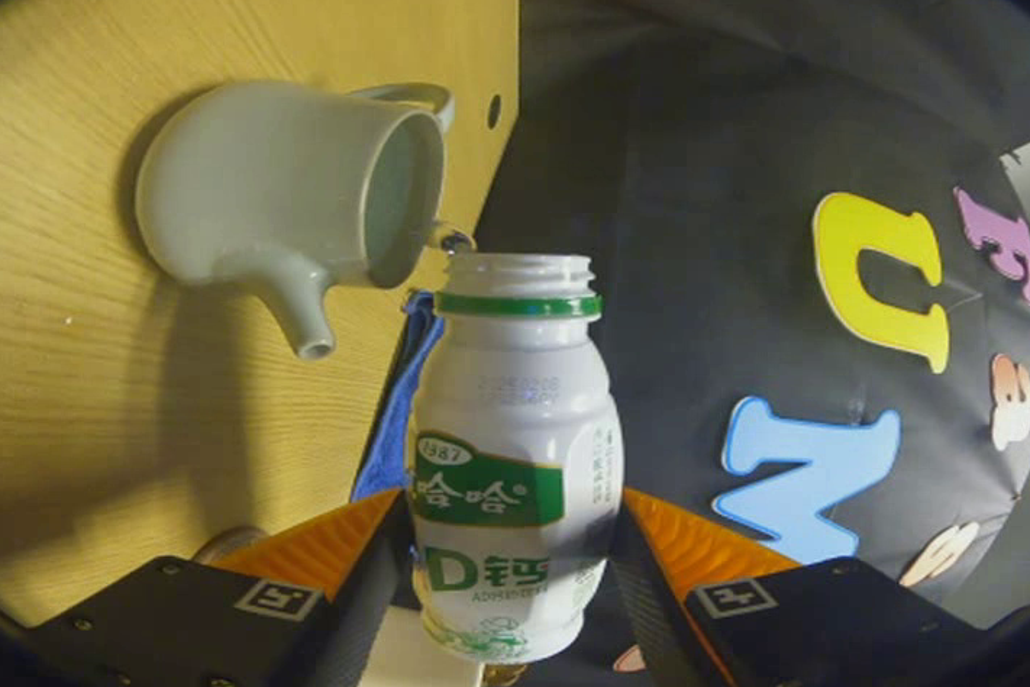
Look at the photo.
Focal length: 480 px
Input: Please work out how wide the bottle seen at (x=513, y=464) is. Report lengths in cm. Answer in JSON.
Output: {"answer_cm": 5.6}
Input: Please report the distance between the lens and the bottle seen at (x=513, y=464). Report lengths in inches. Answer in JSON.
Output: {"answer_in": 4.2}
